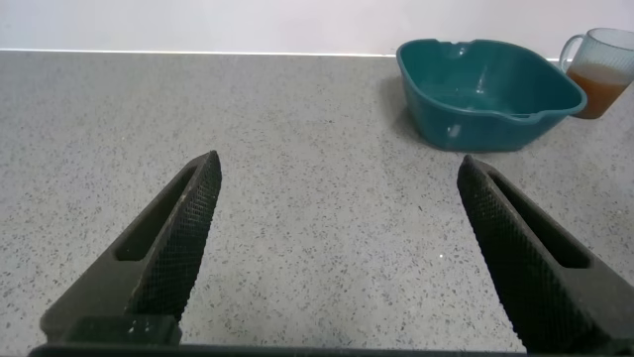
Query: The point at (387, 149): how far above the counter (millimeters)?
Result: roughly 0 millimeters
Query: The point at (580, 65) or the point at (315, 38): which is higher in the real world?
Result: the point at (580, 65)
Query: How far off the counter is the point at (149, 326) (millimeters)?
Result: roughly 202 millimeters
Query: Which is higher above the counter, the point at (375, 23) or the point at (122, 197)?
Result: the point at (375, 23)
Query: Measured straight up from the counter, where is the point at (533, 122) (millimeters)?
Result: roughly 70 millimeters
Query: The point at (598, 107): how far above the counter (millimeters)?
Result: roughly 22 millimeters
